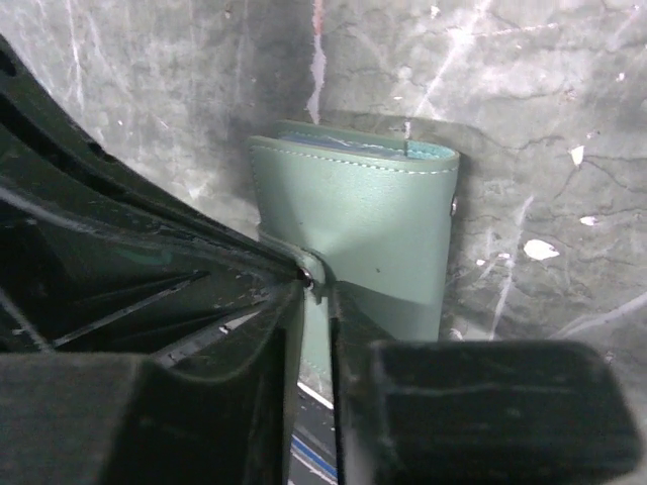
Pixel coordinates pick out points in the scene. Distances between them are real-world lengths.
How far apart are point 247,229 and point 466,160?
11.9 cm

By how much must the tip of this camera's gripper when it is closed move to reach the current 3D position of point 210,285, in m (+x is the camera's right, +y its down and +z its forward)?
(-0.038, -0.001, -0.014)

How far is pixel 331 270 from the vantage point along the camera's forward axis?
0.480 feet

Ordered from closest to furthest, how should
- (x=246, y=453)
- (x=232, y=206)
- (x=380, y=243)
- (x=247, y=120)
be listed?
(x=246, y=453) < (x=380, y=243) < (x=247, y=120) < (x=232, y=206)

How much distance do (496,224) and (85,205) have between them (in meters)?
0.115

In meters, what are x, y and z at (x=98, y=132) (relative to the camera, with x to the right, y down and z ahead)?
(-0.153, -0.070, 0.259)

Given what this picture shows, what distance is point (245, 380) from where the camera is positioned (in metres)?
0.057

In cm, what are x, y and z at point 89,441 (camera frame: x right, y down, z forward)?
(-1.8, 1.5, 3.0)

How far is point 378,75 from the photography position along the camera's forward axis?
122 mm

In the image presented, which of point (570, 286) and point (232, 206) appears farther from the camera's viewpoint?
point (232, 206)

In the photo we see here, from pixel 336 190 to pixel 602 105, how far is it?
0.238 ft

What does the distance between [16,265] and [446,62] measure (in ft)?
0.415

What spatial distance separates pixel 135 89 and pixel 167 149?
3.5 cm

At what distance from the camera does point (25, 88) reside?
11.1 centimetres

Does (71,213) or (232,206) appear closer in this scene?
(71,213)

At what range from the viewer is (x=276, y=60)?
0.144 m

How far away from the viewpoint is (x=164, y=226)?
12.1cm

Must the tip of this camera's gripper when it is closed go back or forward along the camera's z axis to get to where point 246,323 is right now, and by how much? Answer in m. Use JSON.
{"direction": "back", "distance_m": 0.046}

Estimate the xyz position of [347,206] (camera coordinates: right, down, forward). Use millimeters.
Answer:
(5, -11, 127)

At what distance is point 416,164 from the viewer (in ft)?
0.351

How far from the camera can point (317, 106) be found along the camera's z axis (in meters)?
0.141

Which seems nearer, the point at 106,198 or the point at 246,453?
the point at 246,453

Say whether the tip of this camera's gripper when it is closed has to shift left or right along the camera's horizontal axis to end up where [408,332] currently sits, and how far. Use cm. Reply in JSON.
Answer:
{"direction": "right", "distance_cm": 3.0}

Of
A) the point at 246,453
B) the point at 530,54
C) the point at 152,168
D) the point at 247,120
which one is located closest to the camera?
the point at 246,453

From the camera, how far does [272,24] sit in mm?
138

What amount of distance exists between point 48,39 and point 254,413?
0.293 m

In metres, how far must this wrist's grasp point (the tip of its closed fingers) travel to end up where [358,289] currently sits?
0.016
